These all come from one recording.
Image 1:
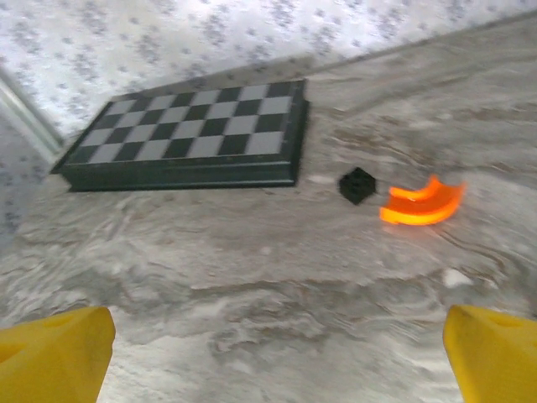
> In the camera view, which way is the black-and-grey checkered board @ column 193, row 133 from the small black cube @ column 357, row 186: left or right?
left
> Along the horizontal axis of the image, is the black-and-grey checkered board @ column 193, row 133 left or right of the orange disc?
left
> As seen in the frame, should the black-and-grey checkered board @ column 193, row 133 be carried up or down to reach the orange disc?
down
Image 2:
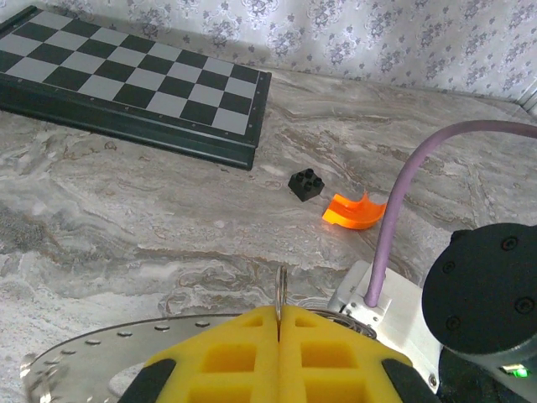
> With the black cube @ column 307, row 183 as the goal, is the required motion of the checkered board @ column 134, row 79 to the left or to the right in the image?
right
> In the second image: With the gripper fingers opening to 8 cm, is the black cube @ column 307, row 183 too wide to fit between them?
no
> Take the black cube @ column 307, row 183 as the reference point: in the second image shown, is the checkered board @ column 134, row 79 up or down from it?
up
